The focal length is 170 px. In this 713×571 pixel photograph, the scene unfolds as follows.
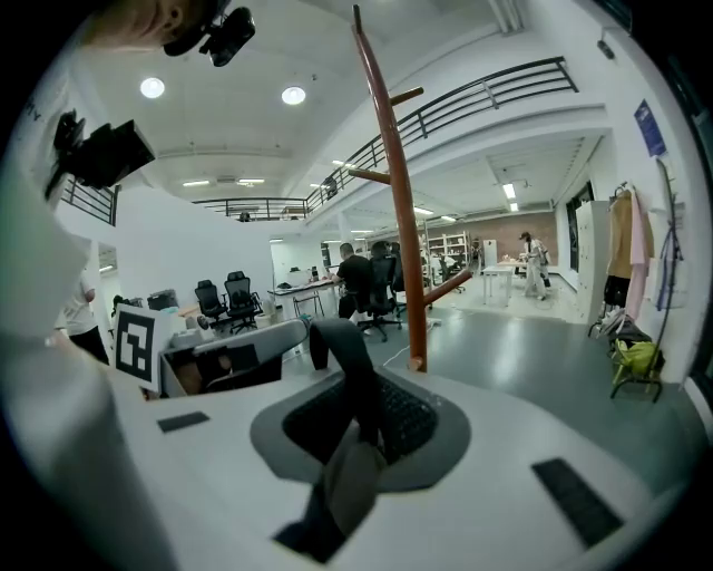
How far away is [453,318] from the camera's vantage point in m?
2.50

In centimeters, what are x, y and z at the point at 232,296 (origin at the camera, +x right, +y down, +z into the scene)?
(-262.6, 25.2, 294.5)

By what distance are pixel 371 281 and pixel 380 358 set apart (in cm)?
85.2

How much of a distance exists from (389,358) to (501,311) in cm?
252.3

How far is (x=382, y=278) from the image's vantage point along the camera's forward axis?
203.1cm

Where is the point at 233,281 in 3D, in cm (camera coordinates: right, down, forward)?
(-261.0, -4.4, 296.5)

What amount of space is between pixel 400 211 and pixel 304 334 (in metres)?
0.23

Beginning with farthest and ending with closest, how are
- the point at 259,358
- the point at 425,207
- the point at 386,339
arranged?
1. the point at 425,207
2. the point at 386,339
3. the point at 259,358

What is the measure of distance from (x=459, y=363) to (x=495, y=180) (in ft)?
12.34

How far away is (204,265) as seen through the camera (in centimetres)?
305.0

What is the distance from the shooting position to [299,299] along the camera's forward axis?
10.302 ft

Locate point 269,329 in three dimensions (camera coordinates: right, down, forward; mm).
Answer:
(-93, 46, 155)

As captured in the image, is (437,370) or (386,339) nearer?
(437,370)

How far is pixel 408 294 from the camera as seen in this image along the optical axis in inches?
11.12

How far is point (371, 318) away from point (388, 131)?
2261 millimetres

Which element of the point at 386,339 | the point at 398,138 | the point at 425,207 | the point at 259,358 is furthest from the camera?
the point at 425,207

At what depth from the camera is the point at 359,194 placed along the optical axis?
12.004 feet

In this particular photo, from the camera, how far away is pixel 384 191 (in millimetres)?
3266

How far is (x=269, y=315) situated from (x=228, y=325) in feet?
5.68

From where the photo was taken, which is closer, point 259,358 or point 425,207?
point 259,358

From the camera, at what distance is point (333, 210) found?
4.44 metres

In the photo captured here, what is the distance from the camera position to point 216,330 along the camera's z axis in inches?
112.61
